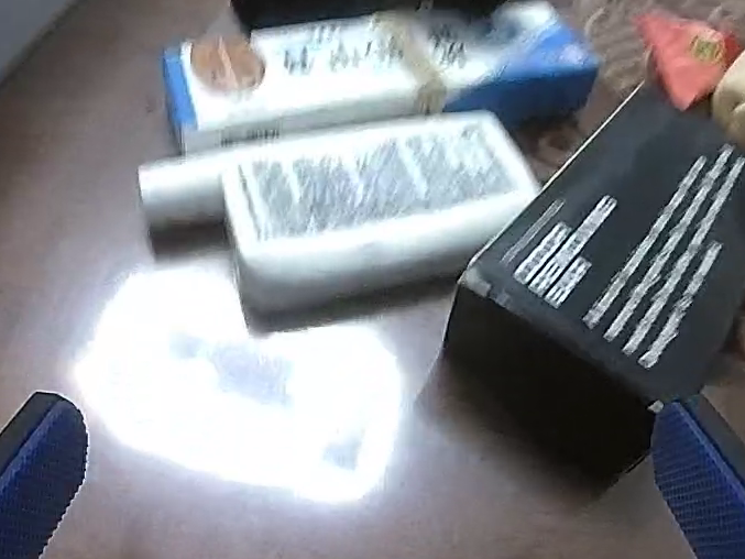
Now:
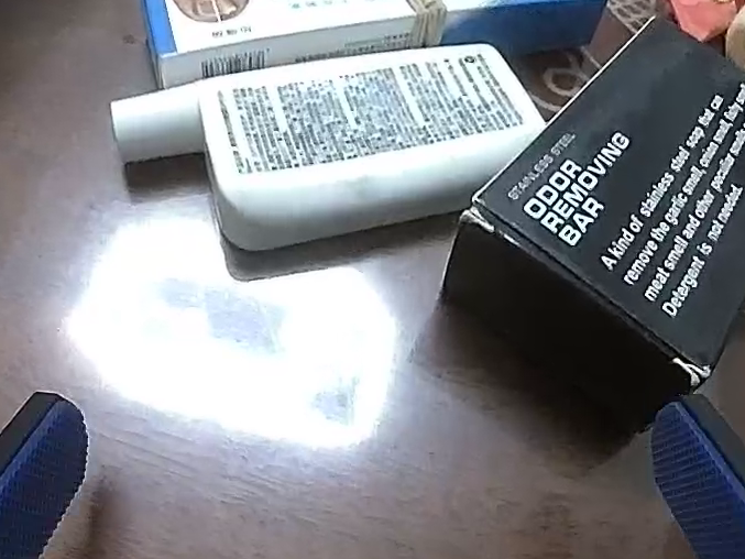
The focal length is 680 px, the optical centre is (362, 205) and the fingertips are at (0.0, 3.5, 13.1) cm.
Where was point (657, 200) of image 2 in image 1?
[639, 260]
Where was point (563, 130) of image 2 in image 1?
[554, 197]
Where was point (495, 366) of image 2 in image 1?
[490, 416]
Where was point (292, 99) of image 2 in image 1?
[305, 170]
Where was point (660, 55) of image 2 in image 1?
[645, 123]
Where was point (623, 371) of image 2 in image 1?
[604, 420]
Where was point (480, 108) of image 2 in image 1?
[479, 175]
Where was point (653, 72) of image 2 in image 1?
[638, 139]
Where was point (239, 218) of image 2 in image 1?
[257, 280]
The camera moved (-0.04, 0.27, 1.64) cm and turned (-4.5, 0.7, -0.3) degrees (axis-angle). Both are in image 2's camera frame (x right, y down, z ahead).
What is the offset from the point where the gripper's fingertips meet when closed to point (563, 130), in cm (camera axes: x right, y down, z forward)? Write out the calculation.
In image 1: (554, 197)
Lens distortion: too large to triangulate
Depth by eye ≈ 15.6 cm
Right of the camera ≈ 4.8 cm
Down from the camera ≈ -1.8 cm
Offset = (right, down, depth) - fingertips = (4.8, -1.8, 15.6) - (0.0, 3.5, 13.1) = (4.8, -5.3, 2.5) cm
Between the fingers? no
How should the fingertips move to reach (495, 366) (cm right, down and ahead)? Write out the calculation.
In image 1: (490, 416)
Lens distortion: too large to triangulate
Depth by eye ≈ 15.8 cm
Right of the camera ≈ 3.2 cm
Down from the camera ≈ 3.9 cm
Offset = (right, down, depth) - fingertips = (3.2, 3.9, 15.8) - (0.0, 3.5, 13.1) = (3.2, 0.4, 2.7) cm
Between the fingers? no
